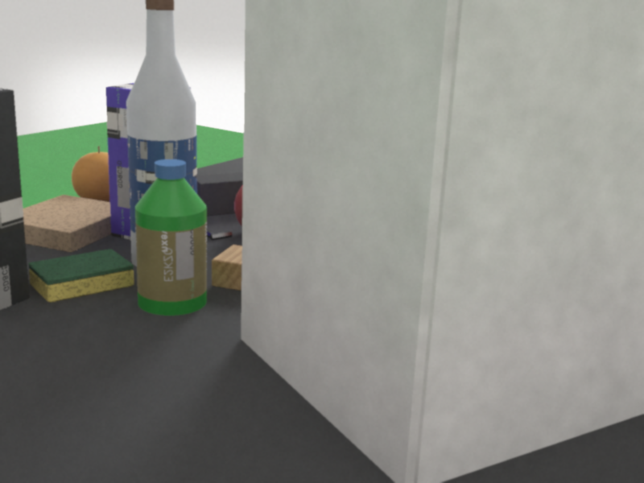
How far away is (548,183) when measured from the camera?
526 millimetres

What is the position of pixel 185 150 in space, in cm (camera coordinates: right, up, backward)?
(-15.0, 9.9, -89.0)

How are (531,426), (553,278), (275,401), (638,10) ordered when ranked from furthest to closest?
1. (275,401)
2. (531,426)
3. (553,278)
4. (638,10)

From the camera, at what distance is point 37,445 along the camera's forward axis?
0.580 meters

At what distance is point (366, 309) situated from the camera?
561 mm

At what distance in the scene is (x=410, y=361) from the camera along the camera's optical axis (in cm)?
52.2

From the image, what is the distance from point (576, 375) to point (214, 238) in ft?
1.801

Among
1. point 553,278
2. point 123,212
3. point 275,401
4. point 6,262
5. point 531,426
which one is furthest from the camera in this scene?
point 123,212

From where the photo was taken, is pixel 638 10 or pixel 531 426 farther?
pixel 531 426

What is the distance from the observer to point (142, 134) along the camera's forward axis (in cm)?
87.3

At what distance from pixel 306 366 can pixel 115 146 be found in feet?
1.530

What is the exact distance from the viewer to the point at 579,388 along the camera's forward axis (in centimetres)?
60.7

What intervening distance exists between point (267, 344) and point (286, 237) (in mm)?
112

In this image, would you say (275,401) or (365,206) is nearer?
(365,206)

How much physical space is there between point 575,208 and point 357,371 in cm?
18.9

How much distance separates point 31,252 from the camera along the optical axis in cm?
96.1

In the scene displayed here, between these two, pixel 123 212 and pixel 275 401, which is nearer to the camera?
pixel 275 401

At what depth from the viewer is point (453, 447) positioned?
0.555m

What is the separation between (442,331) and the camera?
51.7cm

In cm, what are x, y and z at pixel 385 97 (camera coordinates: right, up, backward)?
(4.0, 9.0, -51.0)

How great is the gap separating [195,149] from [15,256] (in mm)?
226

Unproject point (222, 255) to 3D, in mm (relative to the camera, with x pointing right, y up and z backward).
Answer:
(-109, -15, -887)

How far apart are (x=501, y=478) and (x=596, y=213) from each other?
0.641 ft
